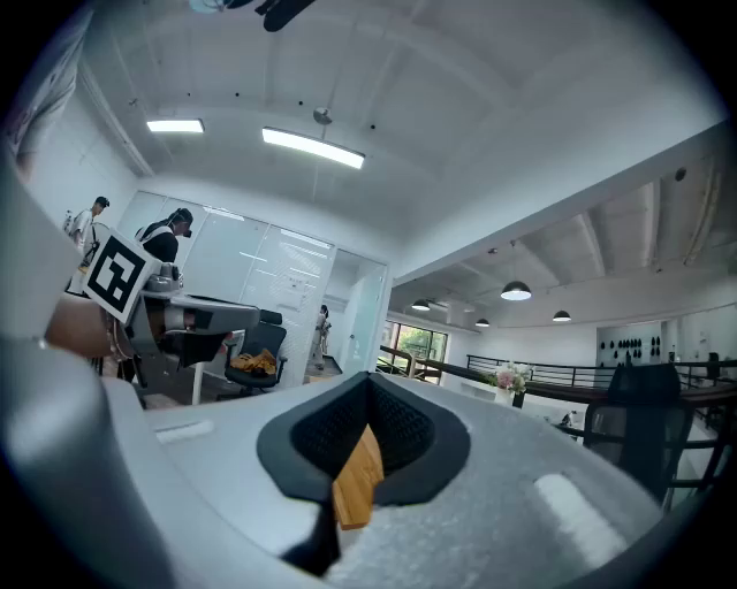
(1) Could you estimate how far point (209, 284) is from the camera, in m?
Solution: The depth is 1.845 meters.
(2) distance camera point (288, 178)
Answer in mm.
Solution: About 2489 millimeters from the camera.
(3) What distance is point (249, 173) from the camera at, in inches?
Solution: Roughly 88.7 inches.
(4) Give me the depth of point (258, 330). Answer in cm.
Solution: It's about 188.3 centimeters away.
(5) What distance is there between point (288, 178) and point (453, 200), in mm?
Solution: Somewhere around 2584 millimeters.
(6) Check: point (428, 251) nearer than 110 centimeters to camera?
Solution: No.
